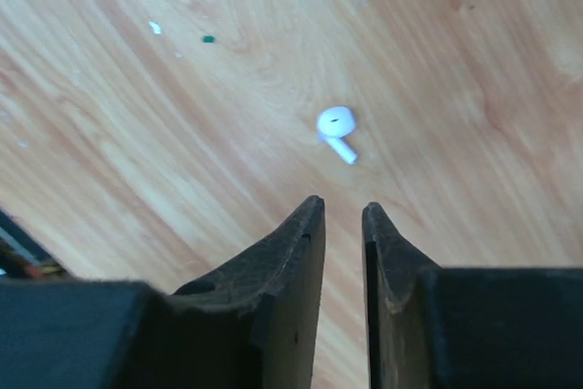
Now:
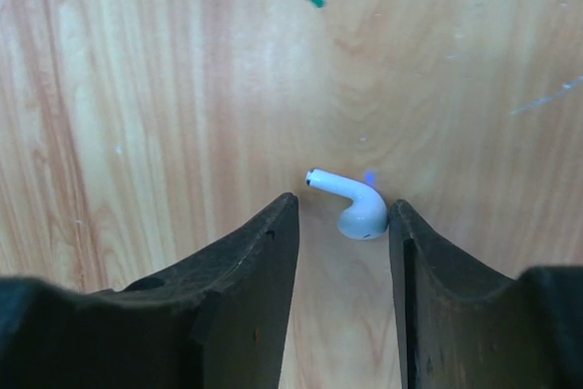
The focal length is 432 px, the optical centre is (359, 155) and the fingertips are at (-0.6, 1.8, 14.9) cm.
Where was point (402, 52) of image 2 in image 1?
[270, 29]
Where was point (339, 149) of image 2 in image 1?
[284, 107]
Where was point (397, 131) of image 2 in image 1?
[304, 72]
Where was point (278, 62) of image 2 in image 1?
[217, 84]
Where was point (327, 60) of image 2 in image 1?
[238, 64]
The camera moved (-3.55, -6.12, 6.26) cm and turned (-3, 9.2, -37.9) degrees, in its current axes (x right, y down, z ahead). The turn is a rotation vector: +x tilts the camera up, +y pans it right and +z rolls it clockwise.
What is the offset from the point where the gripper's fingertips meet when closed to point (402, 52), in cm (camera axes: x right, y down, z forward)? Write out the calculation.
In image 1: (270, 29)
Lens distortion: small
Without the rotation = (270, 29) rotated by (3, -9.2, 37.9) degrees = (308, -51)
Shift in y = -51 - 52 = -103 px
Pixels from centre = -51 - 155 = -206 px
Depth = (focal length * move down - pixels from centre * move ahead) / shift = (432 * (-6.12) - (-206) * 6.26) / (-103) = (-2643.84 - (-1289.56)) / (-103) = -1354.28 / (-103) = 13.1 cm
Right of the camera = (x - centre x) * depth / focal length = (402 - 359) * 13.1 / 432 = 1.3 cm
Down from the camera = (y - centre y) * depth / focal length = (52 - 155) * 13.1 / 432 = -3.1 cm
From the fingertips = (right, down, depth) - fingertips = (1.3, -3.1, 13.1) - (-0.6, 1.8, 14.9) = (1.9, -4.9, -1.8) cm
Would closing now pinch that exact spot? no
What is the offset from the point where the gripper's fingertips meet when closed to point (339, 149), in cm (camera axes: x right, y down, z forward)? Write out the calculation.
In image 1: (284, 107)
Lens distortion: small
Without the rotation = (284, 107) rotated by (3, -9.2, 37.9) degrees = (270, 23)
Shift in y = 23 - 149 = -126 px
Pixels from centre = 23 - 155 = -132 px
Depth = (focal length * move down - pixels from centre * move ahead) / shift = (432 * (-6.12) - (-132) * 6.26) / (-126) = (-2643.84 - (-826.32)) / (-126) = -1817.52 / (-126) = 14.4 cm
Right of the camera = (x - centre x) * depth / focal length = (339 - 359) * 14.4 / 432 = -0.7 cm
Down from the camera = (y - centre y) * depth / focal length = (149 - 155) * 14.4 / 432 = -0.2 cm
From the fingertips = (right, down, depth) - fingertips = (-0.7, -0.2, 14.4) - (-0.6, 1.8, 14.9) = (-0.1, -2.0, -0.5) cm
Would closing now pinch that exact spot? maybe
